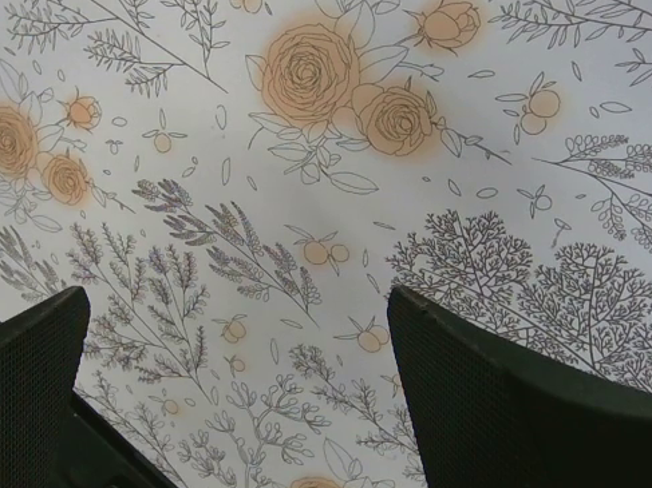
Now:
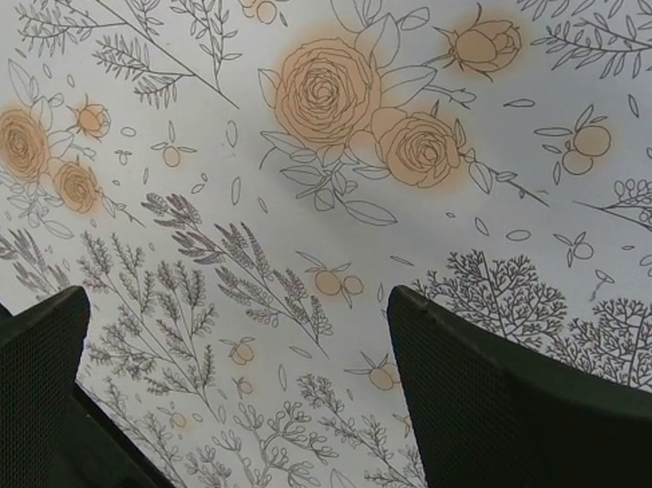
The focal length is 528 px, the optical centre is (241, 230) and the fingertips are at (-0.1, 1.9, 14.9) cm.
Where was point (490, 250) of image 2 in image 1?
[463, 209]
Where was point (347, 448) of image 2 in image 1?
[339, 415]
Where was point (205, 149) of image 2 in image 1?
[195, 133]
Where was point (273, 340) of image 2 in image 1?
[265, 314]
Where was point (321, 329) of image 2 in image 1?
[311, 298]
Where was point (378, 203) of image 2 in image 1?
[360, 173]
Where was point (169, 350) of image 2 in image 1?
[161, 336]
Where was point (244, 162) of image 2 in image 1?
[233, 143]
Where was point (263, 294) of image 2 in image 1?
[253, 270]
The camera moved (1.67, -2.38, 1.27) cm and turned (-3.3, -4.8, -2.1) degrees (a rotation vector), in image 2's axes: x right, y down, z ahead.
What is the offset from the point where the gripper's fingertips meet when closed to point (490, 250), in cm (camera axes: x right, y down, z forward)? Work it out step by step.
Same point in image 1: (463, 209)
Lens distortion: small
Without the rotation = (463, 209) rotated by (3.3, 4.8, 2.1) degrees = (519, 186)
Parallax in y = 186 − 250 = -64 px
Pixels from centre = 186 − 230 = -44 px
Depth = (focal length × move down − pixels from centre × move ahead) ÷ parallax = (528 × (-2.38) − (-44) × 1.27) ÷ (-64) = (-1256.64 − (-55.88)) ÷ (-64) = -1200.76 ÷ (-64) = 18.8 cm
Right of the camera = (x − centre x) × depth ÷ focal length = (490 − 241) × 18.8 ÷ 528 = 8.9 cm
Down from the camera = (y − centre y) × depth ÷ focal length = (250 − 230) × 18.8 ÷ 528 = 0.7 cm
Offset = (right, down, depth) − fingertips = (8.9, 0.7, 18.8) − (-0.1, 1.9, 14.9) = (9.0, -1.2, 3.9) cm
If I closed now, would that point be between the fingertips? no
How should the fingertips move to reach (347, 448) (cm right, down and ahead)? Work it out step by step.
Same point in image 1: (339, 415)
Lens distortion: small
Without the rotation = (339, 415) rotated by (3.3, 4.8, 2.1) degrees = (377, 389)
Parallax in y = 389 − 448 = -59 px
Pixels from centre = 389 − 230 = 159 px
Depth = (focal length × move down − pixels from centre × move ahead) ÷ parallax = (528 × (-2.38) − 159 × 1.27) ÷ (-59) = (-1256.64 − 201.93) ÷ (-59) = -1458.57 ÷ (-59) = 24.7 cm
Right of the camera = (x − centre x) × depth ÷ focal length = (347 − 241) × 24.7 ÷ 528 = 5.0 cm
Down from the camera = (y − centre y) × depth ÷ focal length = (448 − 230) × 24.7 ÷ 528 = 10.2 cm
Offset = (right, down, depth) − fingertips = (5.0, 10.2, 24.7) − (-0.1, 1.9, 14.9) = (5.1, 8.3, 9.8) cm
If I closed now, would that point be between the fingertips? no
